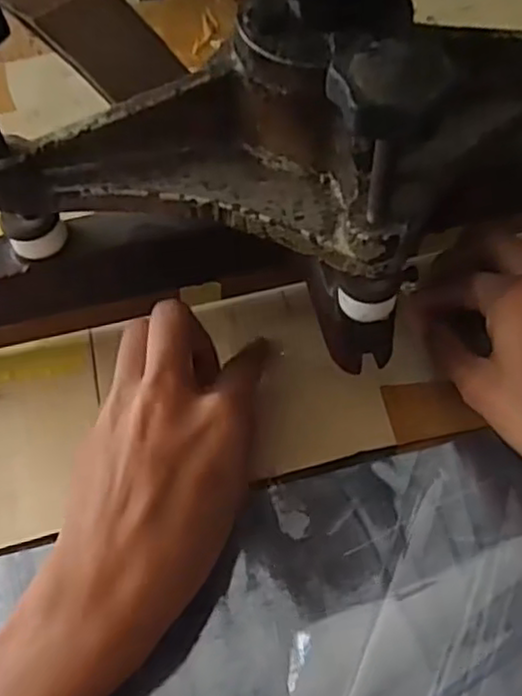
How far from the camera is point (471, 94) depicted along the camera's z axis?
25.7 centimetres

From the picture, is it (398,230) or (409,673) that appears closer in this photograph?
(398,230)

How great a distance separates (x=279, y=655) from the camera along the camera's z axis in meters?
0.26

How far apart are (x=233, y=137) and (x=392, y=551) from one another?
6.83 inches

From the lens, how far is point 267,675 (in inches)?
9.96

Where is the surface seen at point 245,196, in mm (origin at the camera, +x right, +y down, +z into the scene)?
(-5, -54, 249)

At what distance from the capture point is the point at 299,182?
252 mm

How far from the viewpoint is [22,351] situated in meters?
0.34

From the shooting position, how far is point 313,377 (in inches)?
12.91

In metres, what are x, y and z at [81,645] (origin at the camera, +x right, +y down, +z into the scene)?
(-0.059, 0.098, 0.226)

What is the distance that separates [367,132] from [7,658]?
0.650 ft

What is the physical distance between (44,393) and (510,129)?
0.761 ft

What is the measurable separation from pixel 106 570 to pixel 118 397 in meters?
0.06

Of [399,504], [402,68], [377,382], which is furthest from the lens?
[377,382]

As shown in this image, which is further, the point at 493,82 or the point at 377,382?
the point at 377,382

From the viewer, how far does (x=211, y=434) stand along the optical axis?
24.9 cm

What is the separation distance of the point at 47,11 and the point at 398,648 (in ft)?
0.97

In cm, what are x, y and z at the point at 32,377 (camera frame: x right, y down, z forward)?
(-11.0, 1.5, 33.4)

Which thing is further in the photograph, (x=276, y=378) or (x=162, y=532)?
(x=276, y=378)

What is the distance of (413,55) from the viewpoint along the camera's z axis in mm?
181

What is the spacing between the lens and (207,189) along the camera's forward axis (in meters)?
0.25

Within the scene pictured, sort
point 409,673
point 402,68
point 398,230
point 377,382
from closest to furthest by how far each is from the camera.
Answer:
point 402,68 < point 398,230 < point 409,673 < point 377,382

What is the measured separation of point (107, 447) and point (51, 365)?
9.7 cm
